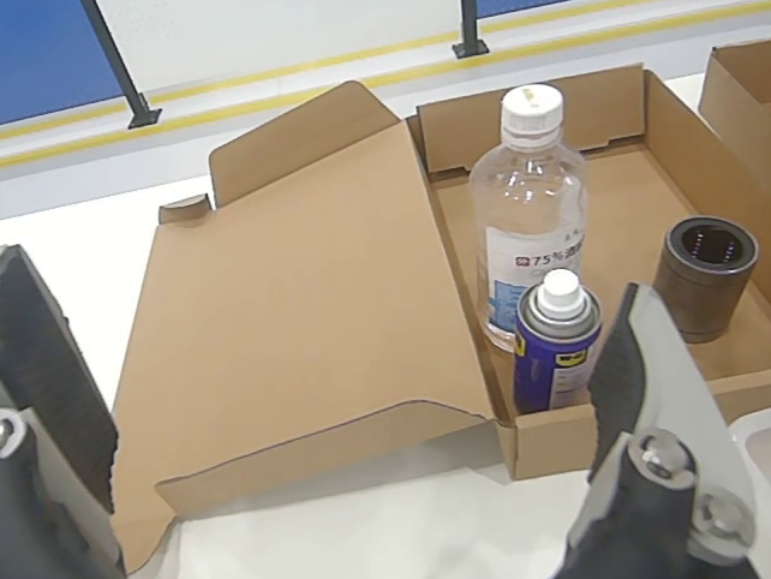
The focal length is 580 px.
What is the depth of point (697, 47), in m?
2.050
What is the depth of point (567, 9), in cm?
242.8
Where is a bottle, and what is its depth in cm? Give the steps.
Position in the image: (530, 183)
Opposite edges: (477, 220), (585, 213)
Size in pixels = √((585 - 477)² + (220 - 213)²) = 108 px
Physical size ≈ 5.9 cm
Depth = focal length · physical size / size in pixels = 580 · 5.9 / 108 = 31.7 cm
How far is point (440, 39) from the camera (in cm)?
244.4
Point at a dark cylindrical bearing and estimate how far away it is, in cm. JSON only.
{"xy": [706, 254], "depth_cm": 35.8}
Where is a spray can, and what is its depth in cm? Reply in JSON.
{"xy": [557, 315], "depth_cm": 29.3}
